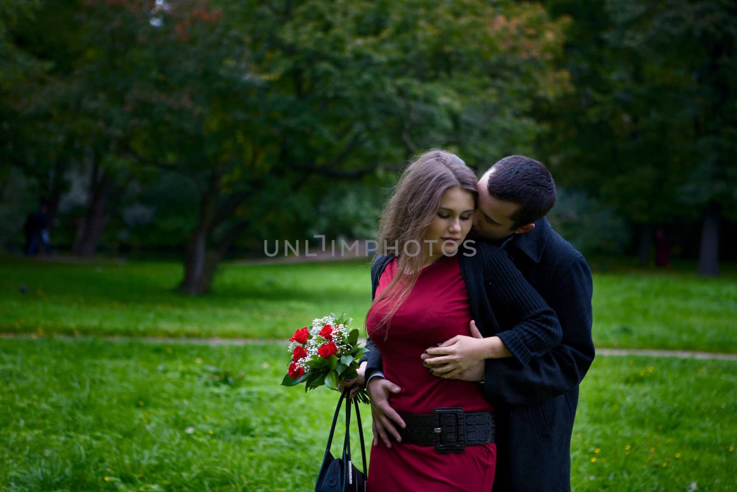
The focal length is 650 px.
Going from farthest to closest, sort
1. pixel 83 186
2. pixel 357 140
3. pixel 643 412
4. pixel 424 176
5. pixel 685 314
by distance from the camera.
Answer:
pixel 83 186 → pixel 357 140 → pixel 685 314 → pixel 643 412 → pixel 424 176

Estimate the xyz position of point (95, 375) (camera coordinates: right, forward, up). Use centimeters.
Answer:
(-268, 642, -127)

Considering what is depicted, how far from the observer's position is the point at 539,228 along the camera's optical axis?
96.1 inches

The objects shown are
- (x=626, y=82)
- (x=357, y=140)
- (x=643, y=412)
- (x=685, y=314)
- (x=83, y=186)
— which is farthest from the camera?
(x=83, y=186)

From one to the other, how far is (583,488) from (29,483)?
361 cm

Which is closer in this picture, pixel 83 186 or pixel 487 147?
pixel 487 147

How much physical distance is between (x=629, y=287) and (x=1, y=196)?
25947 mm

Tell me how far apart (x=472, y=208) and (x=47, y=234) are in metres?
26.5

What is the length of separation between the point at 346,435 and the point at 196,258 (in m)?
13.6

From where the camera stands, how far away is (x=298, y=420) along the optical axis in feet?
18.5

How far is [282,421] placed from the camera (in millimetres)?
5609

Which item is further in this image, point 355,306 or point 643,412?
point 355,306

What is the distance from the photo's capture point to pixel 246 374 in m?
7.04

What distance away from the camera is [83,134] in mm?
13312

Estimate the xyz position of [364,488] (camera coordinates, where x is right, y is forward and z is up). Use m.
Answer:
(-0.02, 2.52, -0.93)

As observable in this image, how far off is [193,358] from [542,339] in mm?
6102

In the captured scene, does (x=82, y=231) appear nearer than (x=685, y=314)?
No

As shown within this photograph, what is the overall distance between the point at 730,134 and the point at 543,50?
29.5 ft

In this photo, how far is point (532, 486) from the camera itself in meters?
2.34

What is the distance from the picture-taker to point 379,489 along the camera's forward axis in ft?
8.16

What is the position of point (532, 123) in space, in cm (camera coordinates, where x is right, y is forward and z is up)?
(385, 1538, 287)

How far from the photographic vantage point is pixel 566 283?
235 centimetres

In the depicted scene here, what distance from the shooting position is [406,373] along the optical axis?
7.91 feet
